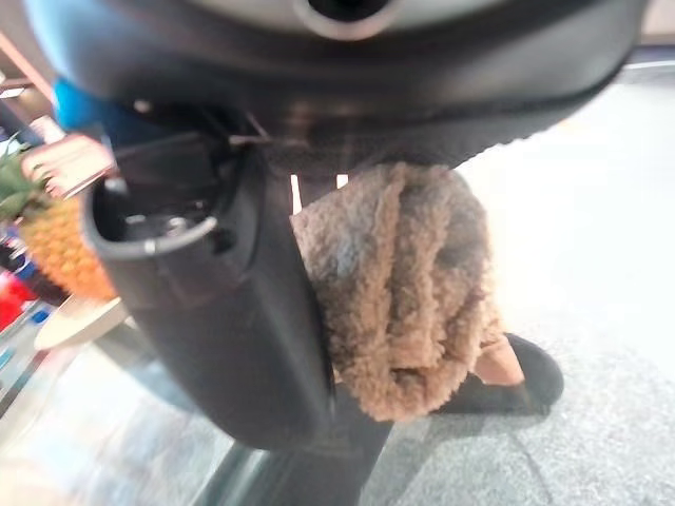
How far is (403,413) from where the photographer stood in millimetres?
84

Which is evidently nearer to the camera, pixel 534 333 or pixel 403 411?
pixel 403 411

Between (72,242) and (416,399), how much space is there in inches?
16.77

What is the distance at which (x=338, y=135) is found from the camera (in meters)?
0.060

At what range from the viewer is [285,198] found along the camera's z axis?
0.069 meters

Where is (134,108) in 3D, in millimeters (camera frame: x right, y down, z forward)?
(-33, -25, 51)

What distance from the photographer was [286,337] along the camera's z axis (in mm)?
69

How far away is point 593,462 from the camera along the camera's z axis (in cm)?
34.3

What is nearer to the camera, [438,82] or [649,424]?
[438,82]

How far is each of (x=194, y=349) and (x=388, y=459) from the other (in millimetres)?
483

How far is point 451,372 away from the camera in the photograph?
0.080 metres

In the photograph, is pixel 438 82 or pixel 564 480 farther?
pixel 564 480

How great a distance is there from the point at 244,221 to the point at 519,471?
46.4 cm

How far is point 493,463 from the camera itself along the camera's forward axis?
0.390 metres

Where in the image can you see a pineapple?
(59, 248)

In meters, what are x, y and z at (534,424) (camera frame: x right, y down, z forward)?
(0.246, 0.201, 0.395)

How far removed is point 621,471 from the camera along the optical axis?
32.4 cm

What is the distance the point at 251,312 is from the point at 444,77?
0.173 ft
